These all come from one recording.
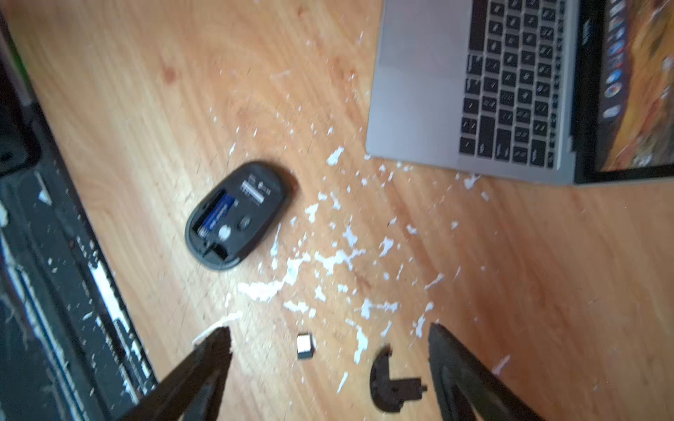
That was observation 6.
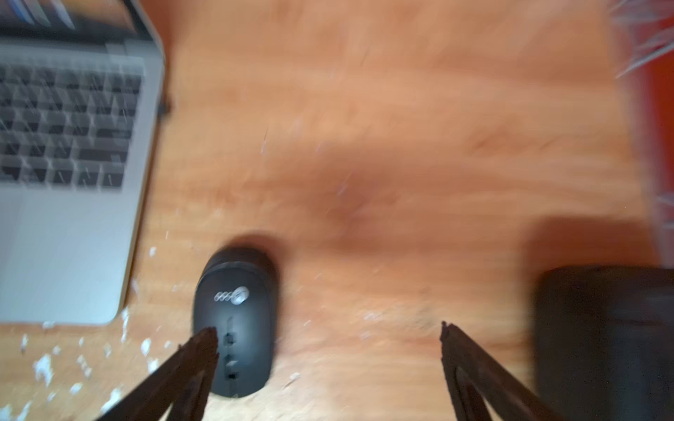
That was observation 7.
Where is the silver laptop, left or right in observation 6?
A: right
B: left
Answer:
A
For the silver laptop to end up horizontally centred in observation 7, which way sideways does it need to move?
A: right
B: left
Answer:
A
